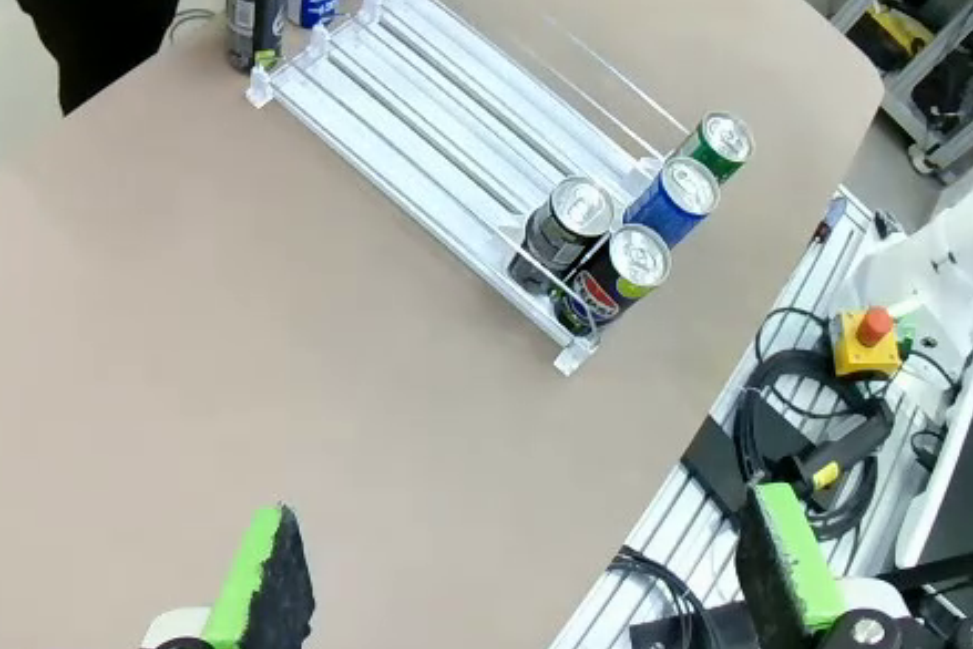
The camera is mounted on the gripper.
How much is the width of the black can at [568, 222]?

4.7 centimetres

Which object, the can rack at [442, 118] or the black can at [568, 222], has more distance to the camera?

the can rack

